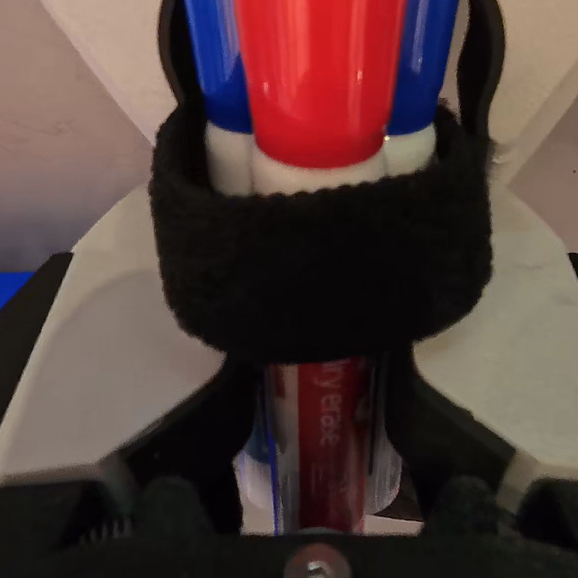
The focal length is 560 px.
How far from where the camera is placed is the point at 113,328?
0.083 meters

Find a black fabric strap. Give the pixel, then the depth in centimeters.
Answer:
(318, 269), 6.2 centimeters

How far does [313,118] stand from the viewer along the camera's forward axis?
0.177ft

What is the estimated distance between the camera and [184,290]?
0.067 m

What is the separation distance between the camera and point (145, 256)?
94mm

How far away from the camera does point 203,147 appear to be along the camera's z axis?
77 mm

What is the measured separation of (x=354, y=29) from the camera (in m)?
0.048

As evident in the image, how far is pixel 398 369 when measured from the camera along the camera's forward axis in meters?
0.079

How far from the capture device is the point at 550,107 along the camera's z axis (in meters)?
0.074
